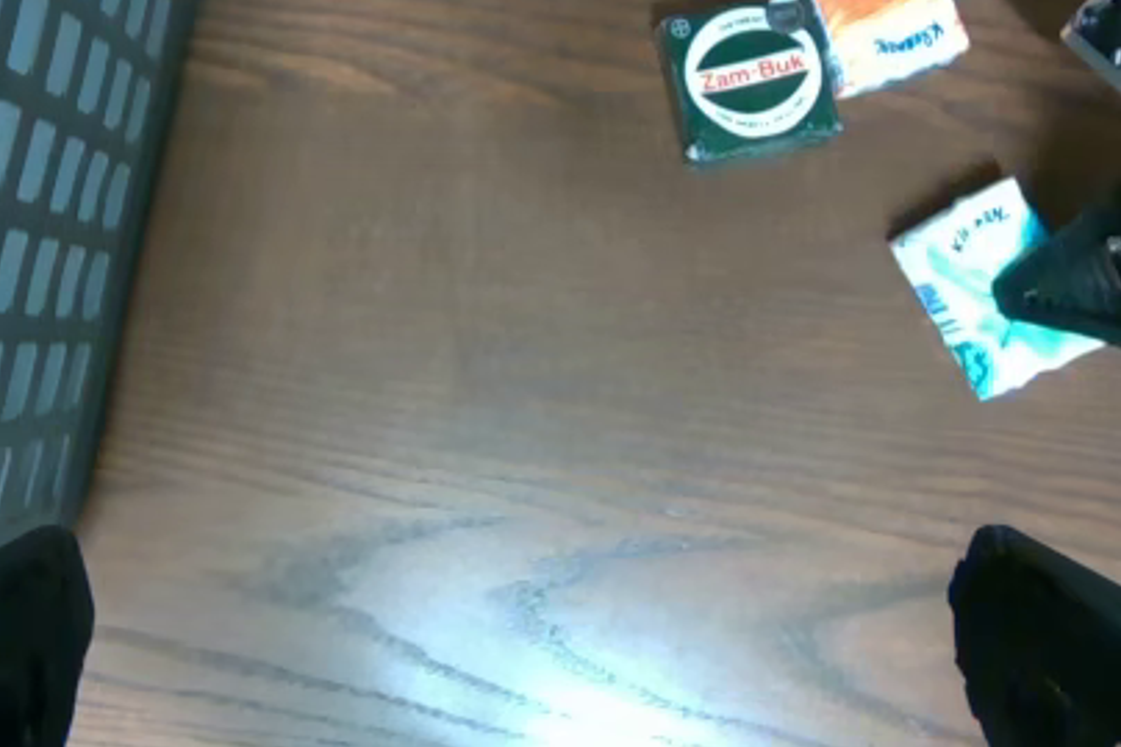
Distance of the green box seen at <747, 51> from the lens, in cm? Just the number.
37.3
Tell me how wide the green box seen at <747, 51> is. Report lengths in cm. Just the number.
6.6
